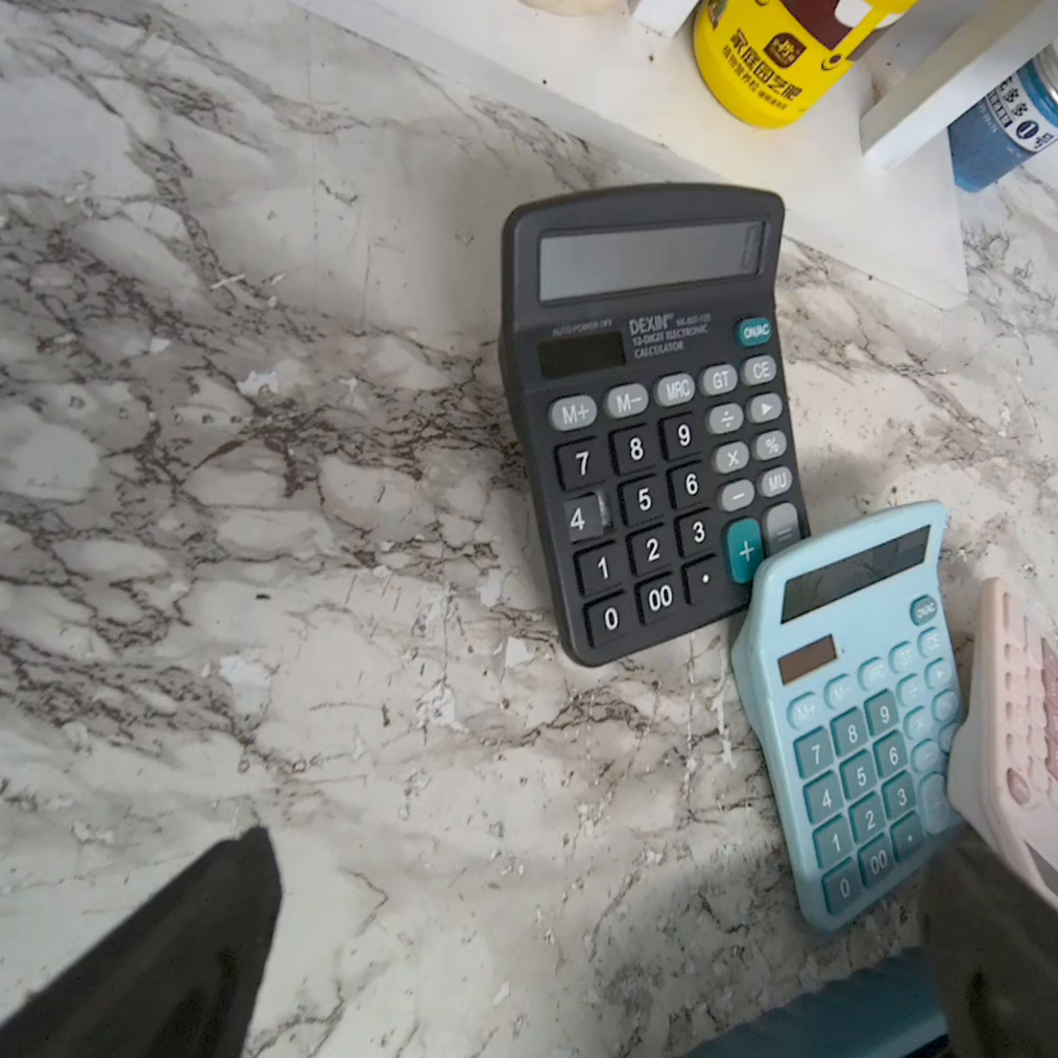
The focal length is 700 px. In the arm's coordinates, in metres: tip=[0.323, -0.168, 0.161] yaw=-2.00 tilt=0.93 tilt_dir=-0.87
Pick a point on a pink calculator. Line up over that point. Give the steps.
Pink calculator: pixel (1020, 765)
Going straight down, the gripper lands at: (357, 803)
Error right in the picture ≈ 0.270 m
Error up in the picture ≈ 0.007 m
Picture right, in the arm's axes = (cos(yaw), sin(yaw)) = (cos(-2.00), sin(-2.00)) = (-0.416, -0.909)
Picture up, in the arm's axes = (-sin(yaw), cos(yaw)) = (0.909, -0.416)
Move = error right * picture right + error up * picture up = 0.270 * (-0.416, -0.909) + 0.007 * (0.909, -0.416) = (-0.106, -0.248) m
Target = tip + move = (0.323, -0.168) + (-0.106, -0.248) = (0.217, -0.416) m
Length of the move = sqrt((-0.106)^2 + (-0.248)^2) = 0.270 m
Lined up to begin with (within 0.02 m)? 0.270 >= 0.02, so no
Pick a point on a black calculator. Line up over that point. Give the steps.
Black calculator: pixel (645, 378)
Going straight down, the gripper lands at: (357, 803)
Error right in the picture ≈ 0.074 m
Error up in the picture ≈ 0.129 m
Picture right, in the arm's axes = (cos(yaw), sin(yaw)) = (cos(-2.00), sin(-2.00)) = (-0.416, -0.909)
Picture up, in the arm's axes = (-sin(yaw), cos(yaw)) = (0.909, -0.416)
Move = error right * picture right + error up * picture up = 0.074 * (-0.416, -0.909) + 0.129 * (0.909, -0.416) = (0.086, -0.121) m
Target = tip + move = (0.323, -0.168) + (0.086, -0.121) = (0.409, -0.289) m
Length of the move = sqrt(0.086^2 + (-0.121)^2) = 0.148 m
Lined up to begin with (within 0.02 m)? 0.148 >= 0.02, so no
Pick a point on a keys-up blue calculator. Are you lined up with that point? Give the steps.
Keys-up blue calculator: pixel (847, 682)
Going straight down, the gripper lands at: (357, 803)
Error right in the picture ≈ 0.188 m
Error up in the picture ≈ 0.038 m
Picture right, in the arm's axes = (cos(yaw), sin(yaw)) = (cos(-2.00), sin(-2.00)) = (-0.416, -0.909)
Picture up, in the arm's axes = (-sin(yaw), cos(yaw)) = (0.909, -0.416)
Move = error right * picture right + error up * picture up = 0.188 * (-0.416, -0.909) + 0.038 * (0.909, -0.416) = (-0.044, -0.187) m
Target = tip + move = (0.323, -0.168) + (-0.044, -0.187) = (0.279, -0.355) m
Length of the move = sqrt((-0.044)^2 + (-0.187)^2) = 0.192 m
Lined up (within 0.02 m)? 0.192 >= 0.02, so no
